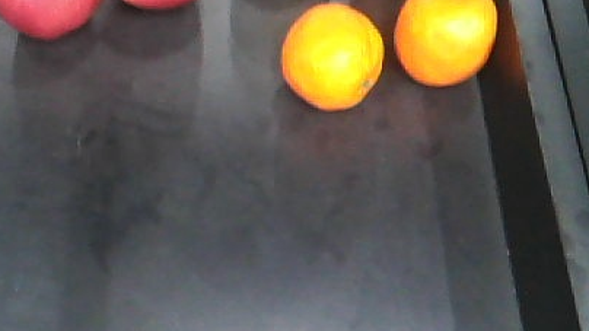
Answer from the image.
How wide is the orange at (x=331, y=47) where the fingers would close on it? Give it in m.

0.072

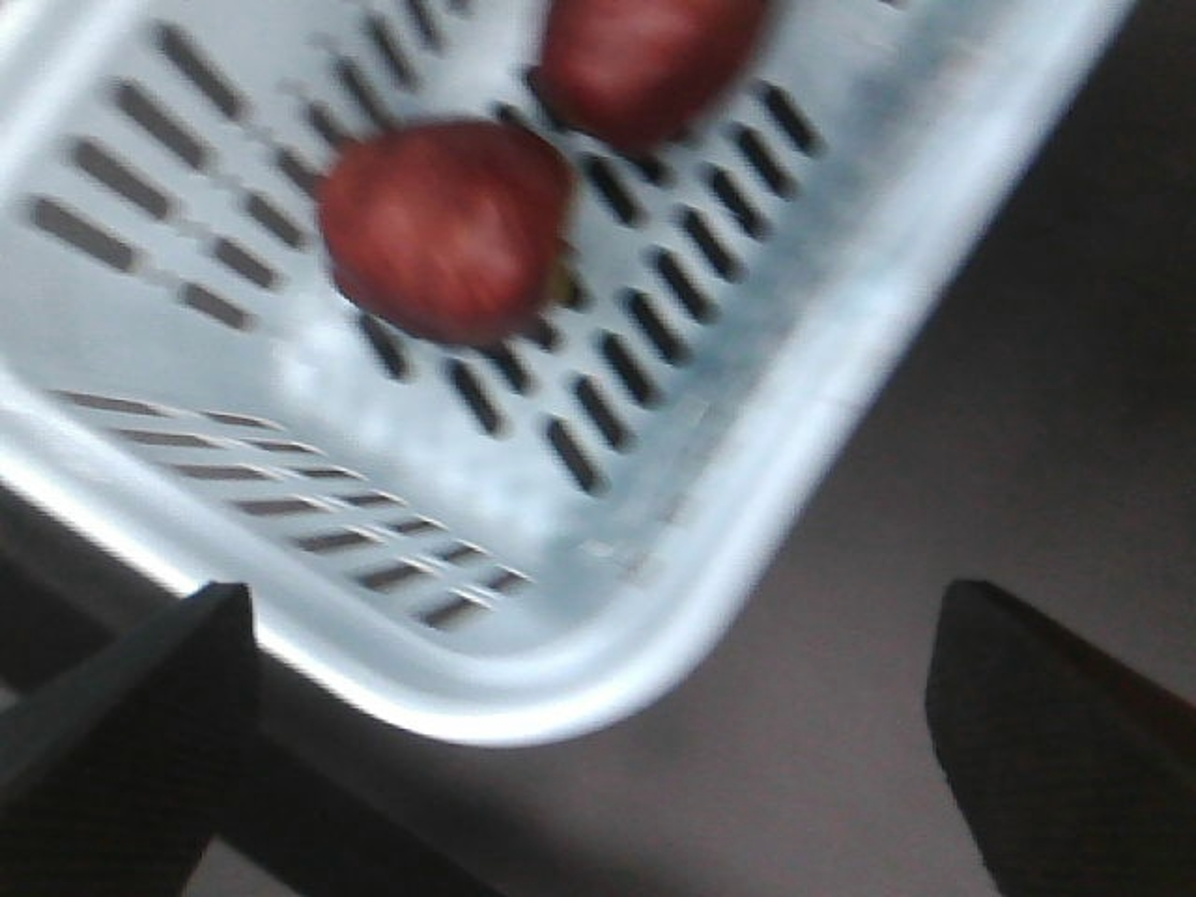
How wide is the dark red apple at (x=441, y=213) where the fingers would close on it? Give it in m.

0.076

